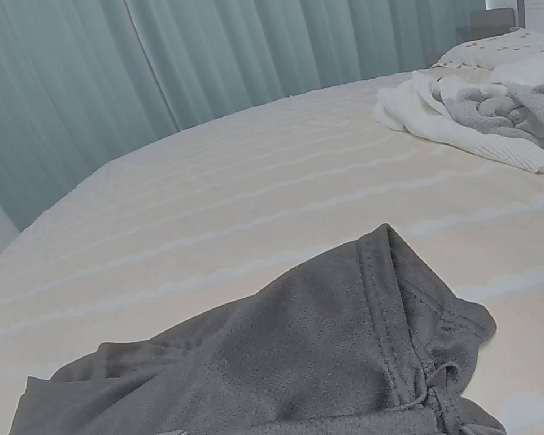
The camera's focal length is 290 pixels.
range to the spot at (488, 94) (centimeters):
31.2
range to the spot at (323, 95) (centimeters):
97.3
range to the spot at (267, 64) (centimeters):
144.6
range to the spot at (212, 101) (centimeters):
155.4
